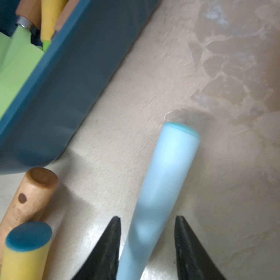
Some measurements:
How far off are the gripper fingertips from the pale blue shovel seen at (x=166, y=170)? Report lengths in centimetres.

Approximately 3.5 centimetres

